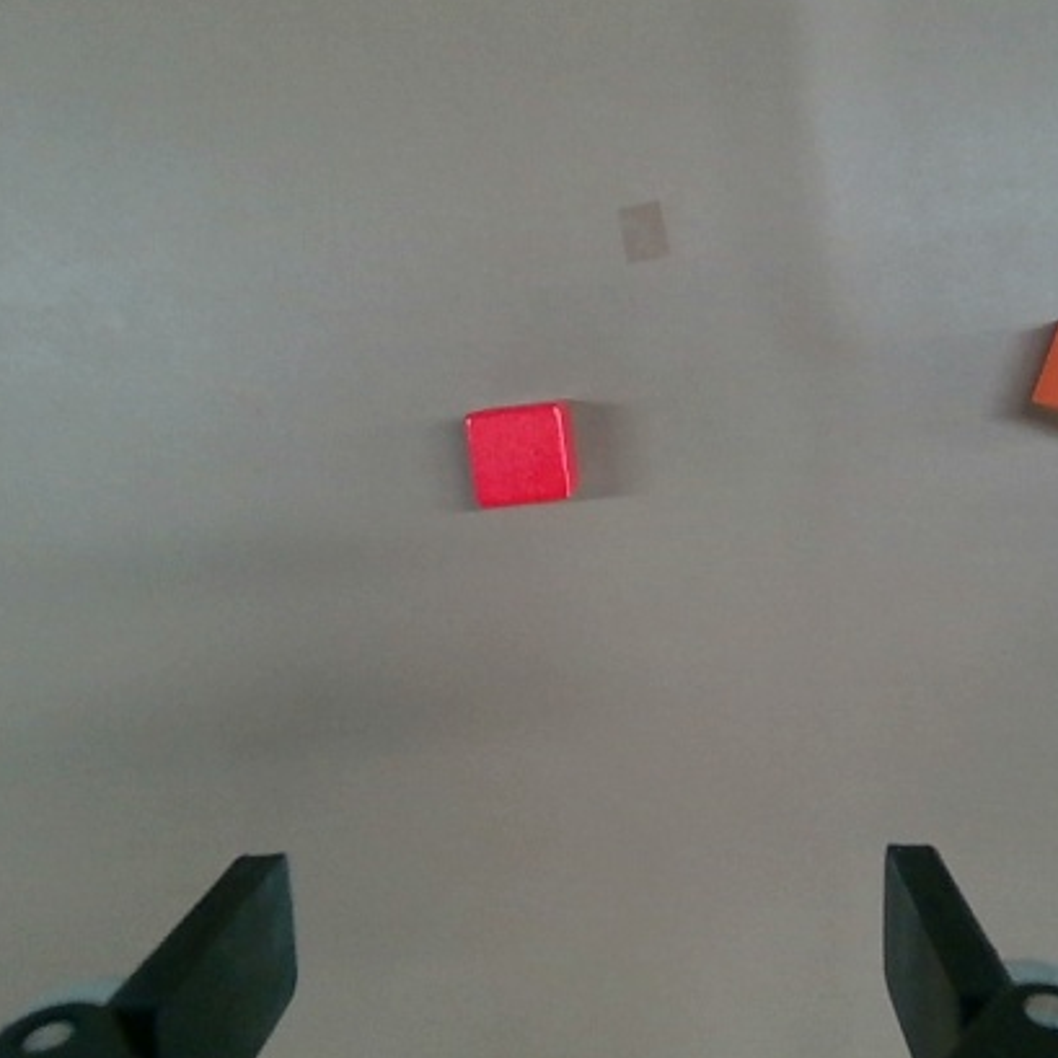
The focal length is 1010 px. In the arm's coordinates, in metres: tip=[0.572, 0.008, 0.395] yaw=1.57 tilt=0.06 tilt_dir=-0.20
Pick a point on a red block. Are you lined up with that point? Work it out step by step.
Red block: pixel (521, 446)
Where the gripper would land: (647, 497)
Error right in the picture ≈ -0.064 m
Error up in the picture ≈ 0.035 m
Picture right, in the arm's axes = (cos(yaw), sin(yaw)) = (cos(1.57), sin(1.57)) = (0.001, 1.000)
Picture up, in the arm's axes = (-sin(yaw), cos(yaw)) = (-1.000, 0.001)
Move = error right * picture right + error up * picture up = -0.064 * (0.001, 1.000) + 0.035 * (-1.000, 0.001) = (-0.035, -0.064) m
Target = tip + move = (0.572, 0.008) + (-0.035, -0.064) = (0.537, -0.056) m
Length of the move = sqrt((-0.035)^2 + (-0.064)^2) = 0.073 m
Lined up (within 0.02 m)? 0.073 >= 0.02, so no
